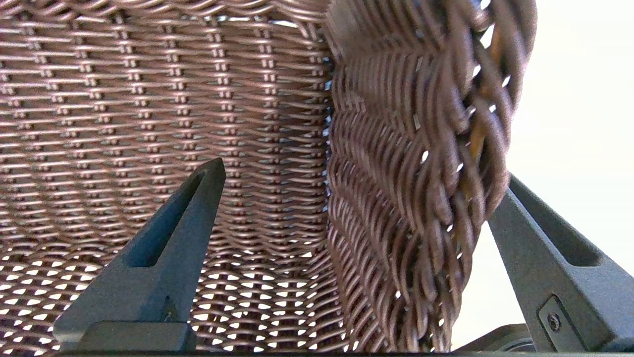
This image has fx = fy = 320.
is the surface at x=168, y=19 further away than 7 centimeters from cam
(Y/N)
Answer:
Y.
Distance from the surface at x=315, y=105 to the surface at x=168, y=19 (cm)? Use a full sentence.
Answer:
The segment joining the surface at x=168, y=19 and the surface at x=315, y=105 has a length of 7.9 centimeters.
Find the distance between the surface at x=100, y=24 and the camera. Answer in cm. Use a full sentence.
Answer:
Seen from the camera, the surface at x=100, y=24 lies at a depth of 14.9 centimeters.
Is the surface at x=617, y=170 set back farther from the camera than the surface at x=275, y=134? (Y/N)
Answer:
Y.
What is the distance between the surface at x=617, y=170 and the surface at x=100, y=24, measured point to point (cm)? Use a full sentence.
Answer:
The distance from the surface at x=617, y=170 to the surface at x=100, y=24 is 31.8 centimeters.
